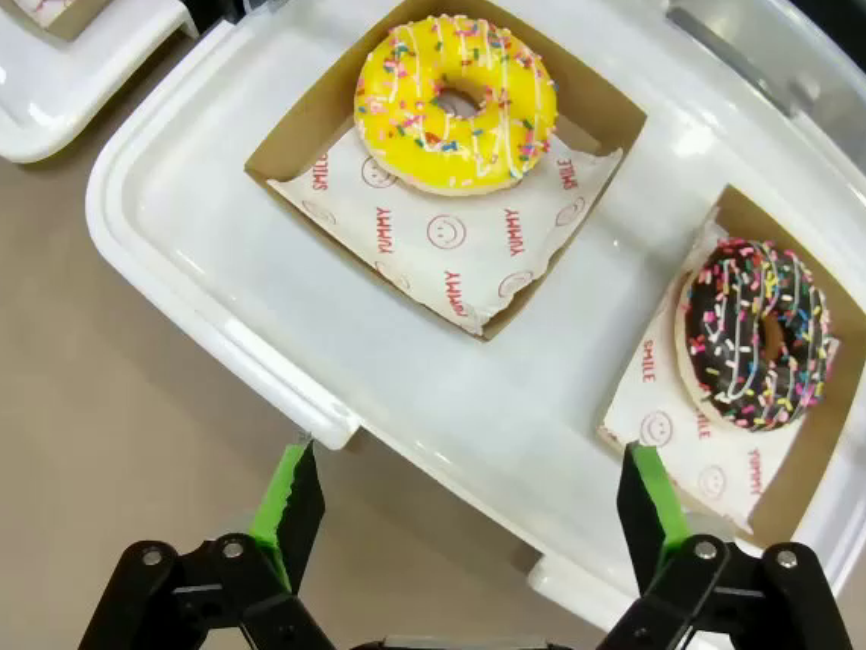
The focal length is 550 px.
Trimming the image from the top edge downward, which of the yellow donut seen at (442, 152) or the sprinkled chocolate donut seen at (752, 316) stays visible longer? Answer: the sprinkled chocolate donut
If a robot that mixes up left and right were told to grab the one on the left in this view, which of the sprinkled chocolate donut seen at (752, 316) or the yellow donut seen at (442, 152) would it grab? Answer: the sprinkled chocolate donut
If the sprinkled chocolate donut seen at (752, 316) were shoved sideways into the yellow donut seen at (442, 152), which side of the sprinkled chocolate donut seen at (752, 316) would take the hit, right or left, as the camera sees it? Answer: left
